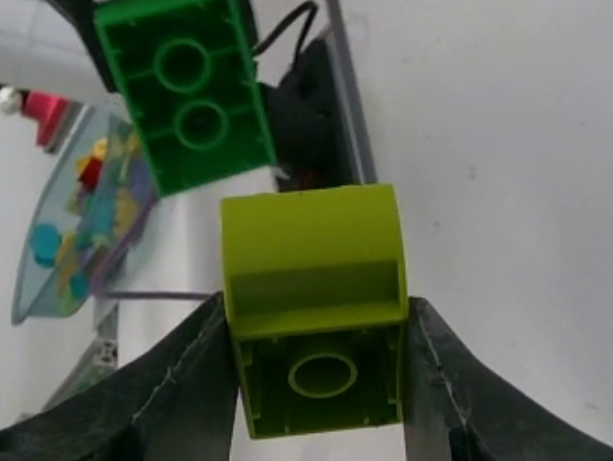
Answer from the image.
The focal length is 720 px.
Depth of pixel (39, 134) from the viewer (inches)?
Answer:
59.3 inches.
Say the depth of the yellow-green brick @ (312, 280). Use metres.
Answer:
0.129 metres from the camera.
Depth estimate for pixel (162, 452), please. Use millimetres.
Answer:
Close to 84 millimetres.
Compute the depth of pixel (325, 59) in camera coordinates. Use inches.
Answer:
Somewhere near 24.4 inches.
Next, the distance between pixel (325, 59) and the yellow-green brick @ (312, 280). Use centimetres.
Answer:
Straight line: 51.4 centimetres.
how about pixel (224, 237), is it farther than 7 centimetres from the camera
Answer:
yep
